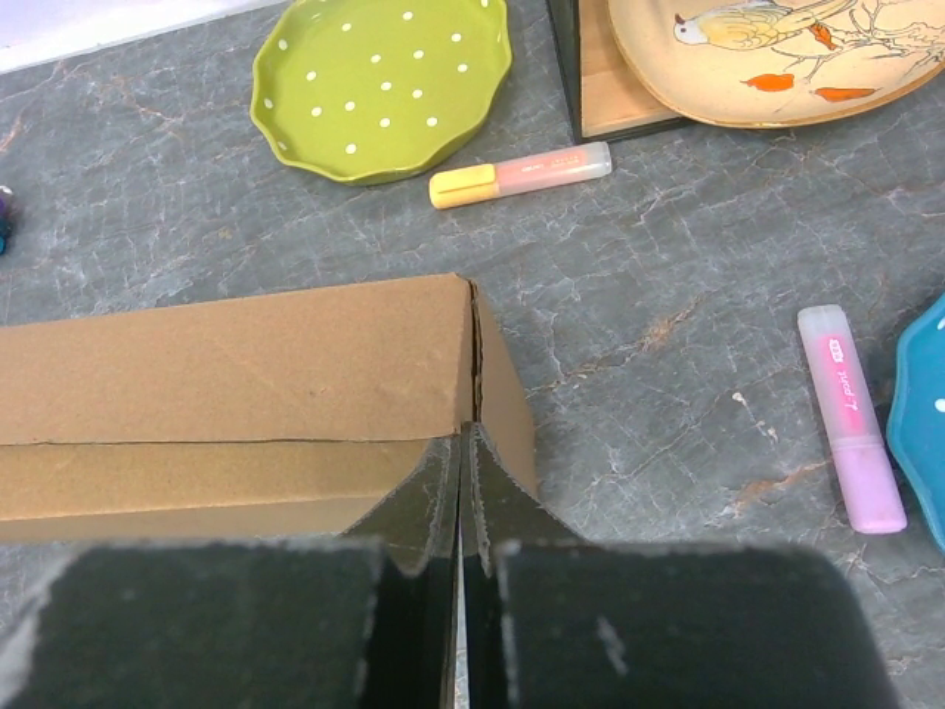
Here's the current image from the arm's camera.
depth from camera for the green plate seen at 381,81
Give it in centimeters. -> 41.9
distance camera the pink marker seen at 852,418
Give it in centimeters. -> 28.7
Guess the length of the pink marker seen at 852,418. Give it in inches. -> 4.6
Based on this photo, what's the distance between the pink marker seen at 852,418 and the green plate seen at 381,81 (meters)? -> 0.370
